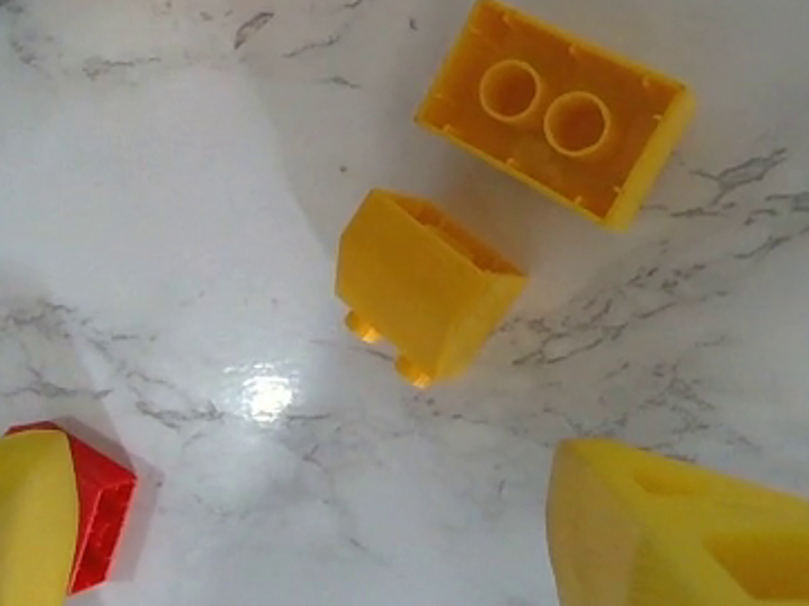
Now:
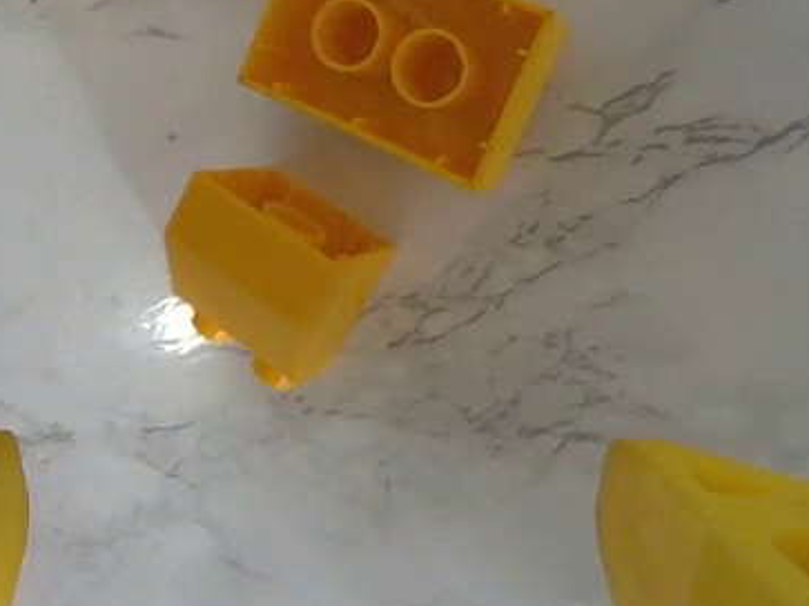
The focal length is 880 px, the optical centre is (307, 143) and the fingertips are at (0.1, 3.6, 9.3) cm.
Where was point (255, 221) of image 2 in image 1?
[419, 231]
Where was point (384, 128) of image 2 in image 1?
[533, 169]
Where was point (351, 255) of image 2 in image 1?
[494, 272]
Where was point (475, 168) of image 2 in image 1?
[608, 208]
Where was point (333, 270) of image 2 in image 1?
[480, 281]
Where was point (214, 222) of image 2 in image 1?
[385, 228]
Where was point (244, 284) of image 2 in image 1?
[403, 284]
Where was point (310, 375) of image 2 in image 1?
[445, 377]
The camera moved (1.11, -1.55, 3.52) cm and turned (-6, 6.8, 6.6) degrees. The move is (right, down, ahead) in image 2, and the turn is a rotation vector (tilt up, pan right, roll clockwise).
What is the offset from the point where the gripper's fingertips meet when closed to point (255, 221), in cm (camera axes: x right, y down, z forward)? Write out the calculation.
Same point in image 1: (419, 231)
Lens distortion: small
Without the rotation = (419, 231) rotated by (6, -6.8, -6.6) degrees = (318, 131)
Shift in y = 131 - 221 = -90 px
Pixels from centre = 131 - 143 = -12 px
Depth = (focal length × move down - pixels from centre × move ahead) / shift = (880 × (-1.55) - (-12) × 3.52) / (-90) = (-1364 - (-42.24)) / (-90) = -1321.76 / (-90) = 14.7 cm
Right of the camera = (x - centre x) × depth / focal length = (255 - 307) × 14.7 / 880 = -0.9 cm
Down from the camera = (y - centre y) × depth / focal length = (221 - 143) × 14.7 / 880 = 1.3 cm
Offset = (right, down, depth) - fingertips = (-0.9, 1.3, 14.7) - (0.1, 3.6, 9.3) = (-1.0, -2.3, 5.4) cm
Between the fingers? no
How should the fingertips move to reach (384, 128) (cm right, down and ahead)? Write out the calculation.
Same point in image 1: (533, 169)
Lens distortion: small
Without the rotation = (533, 169) rotated by (6, -6.8, -6.6) degrees = (421, 58)
Shift in y = 58 - 128 = -70 px
Pixels from centre = 58 - 143 = -85 px
Depth = (focal length × move down - pixels from centre × move ahead) / shift = (880 × (-1.55) - (-85) × 3.52) / (-70) = (-1364 - (-299.2)) / (-70) = -1064.8 / (-70) = 15.2 cm
Right of the camera = (x - centre x) × depth / focal length = (384 - 307) × 15.2 / 880 = 1.3 cm
Down from the camera = (y - centre y) × depth / focal length = (128 - 143) × 15.2 / 880 = -0.3 cm
Offset = (right, down, depth) - fingertips = (1.3, -0.3, 15.2) - (0.1, 3.6, 9.3) = (1.2, -3.9, 5.9) cm
Between the fingers? no
